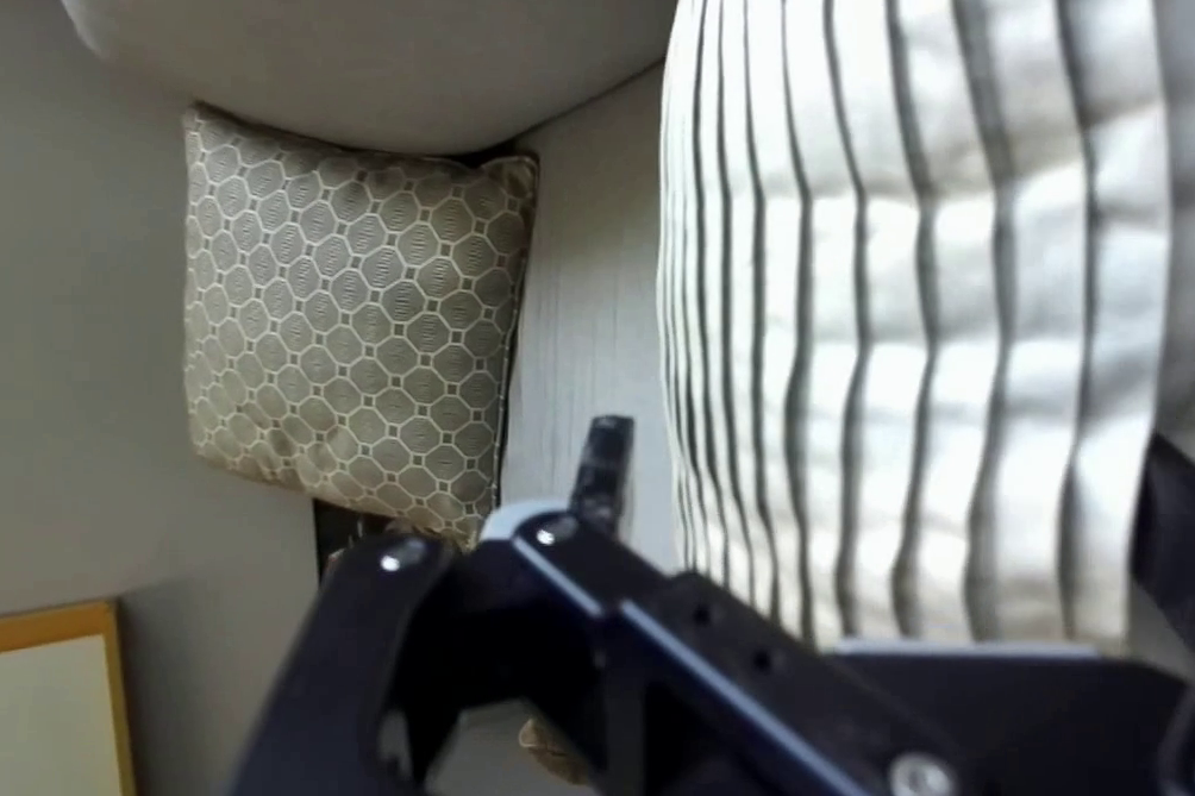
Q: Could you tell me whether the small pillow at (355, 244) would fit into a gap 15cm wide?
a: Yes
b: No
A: b
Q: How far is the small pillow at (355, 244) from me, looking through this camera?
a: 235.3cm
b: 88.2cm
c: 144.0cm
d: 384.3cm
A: b
